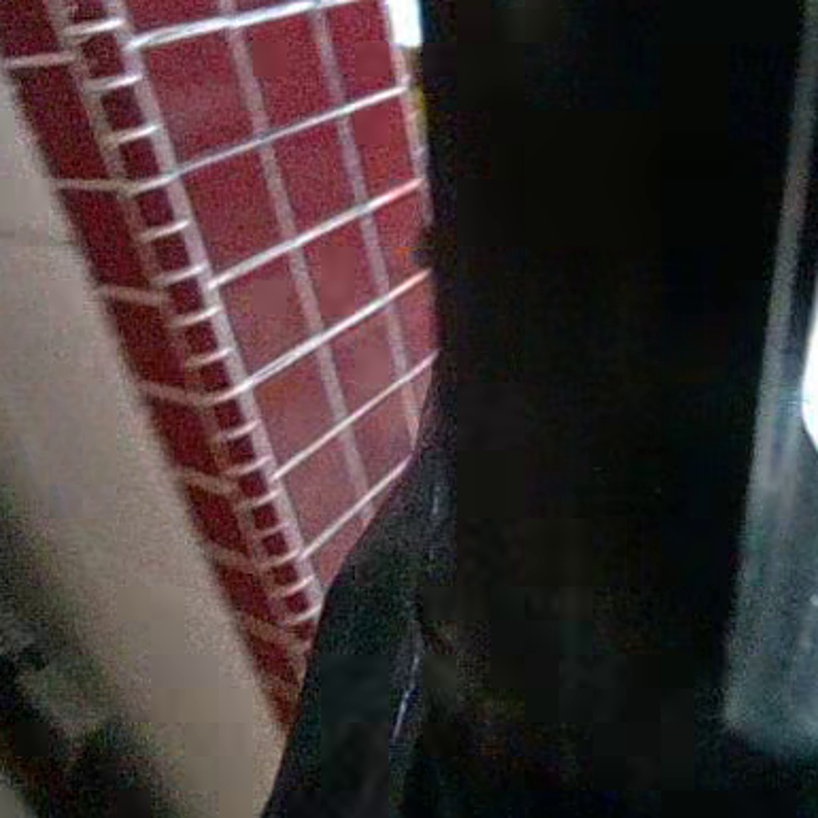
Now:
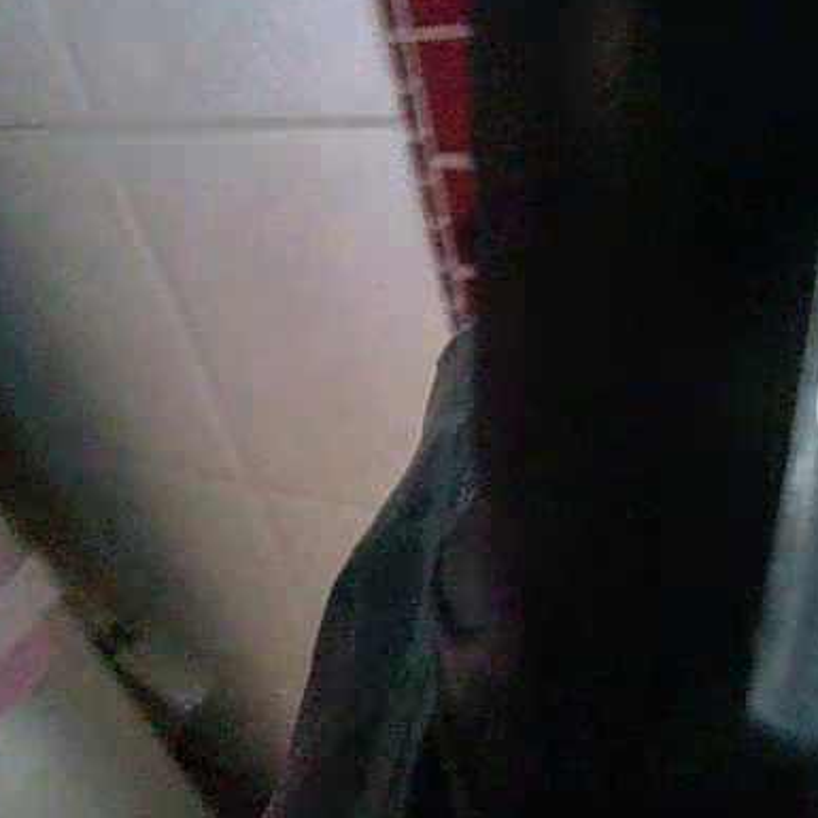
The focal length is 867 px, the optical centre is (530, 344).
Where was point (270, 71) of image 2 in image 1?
[1, 192]
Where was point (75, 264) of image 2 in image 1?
out of view
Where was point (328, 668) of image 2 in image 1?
on the gripper
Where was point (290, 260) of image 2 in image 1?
[54, 351]
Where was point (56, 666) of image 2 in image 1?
out of view
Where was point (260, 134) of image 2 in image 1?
[9, 243]
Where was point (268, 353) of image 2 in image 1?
[64, 429]
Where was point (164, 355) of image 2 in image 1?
[5, 418]
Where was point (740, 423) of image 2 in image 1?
on the gripper
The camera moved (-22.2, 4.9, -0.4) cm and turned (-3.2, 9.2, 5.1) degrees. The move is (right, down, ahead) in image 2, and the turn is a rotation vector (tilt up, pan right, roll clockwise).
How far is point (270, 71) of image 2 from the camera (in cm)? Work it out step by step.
Match in image 1: (1, 192)
Lens distortion: small
With the camera's turn undone = (1, 192) rotated by (3.2, -9.2, -5.1) degrees = (-236, 180)
Shift in x = -236 - 270 = -506 px
Pixels from centre = -236 - 530 = -766 px
Depth = (focal length * move right - pixels from centre * move ahead) / shift = (867 * (-22.2) - (-766) * (-0.4)) / (-506) = (-19247.4 - 306.4) / (-506) = -19553.8 / (-506) = 38.6 cm
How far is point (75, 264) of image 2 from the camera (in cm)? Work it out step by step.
Match in image 1: out of view, so can't triangulate
Depth: about 52.0 cm
